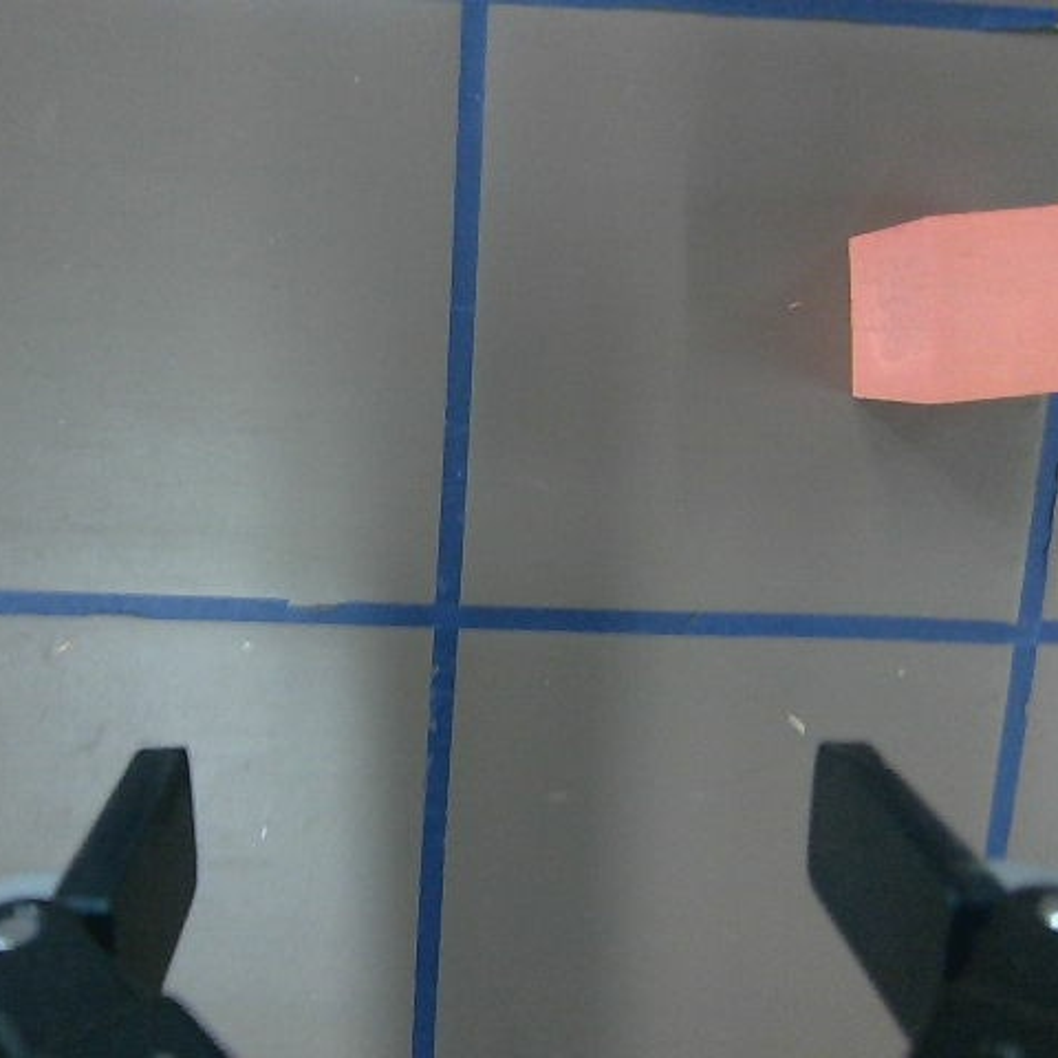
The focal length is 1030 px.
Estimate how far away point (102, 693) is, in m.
0.416
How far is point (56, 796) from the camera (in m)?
0.422
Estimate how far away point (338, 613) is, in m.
0.415
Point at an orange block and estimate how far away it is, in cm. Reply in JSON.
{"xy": [973, 303], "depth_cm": 34.5}
